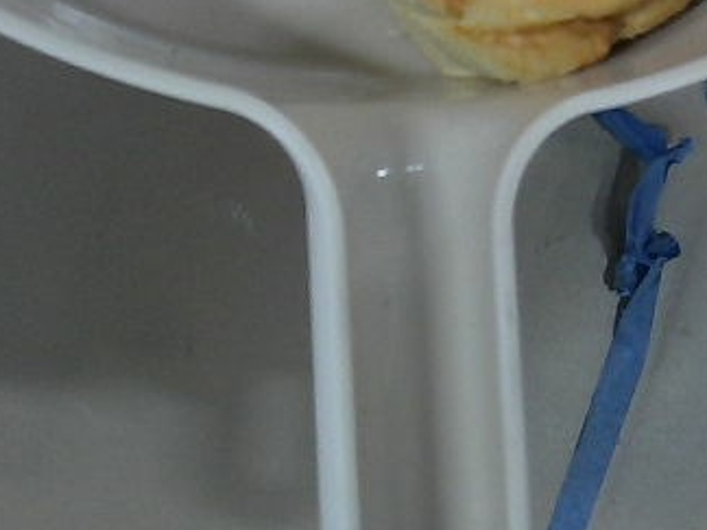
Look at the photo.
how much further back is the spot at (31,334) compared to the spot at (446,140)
7.1 cm.
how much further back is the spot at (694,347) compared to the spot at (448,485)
10.6 cm.
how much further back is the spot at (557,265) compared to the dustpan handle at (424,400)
9.2 cm.
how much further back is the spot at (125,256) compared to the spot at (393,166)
7.1 cm.
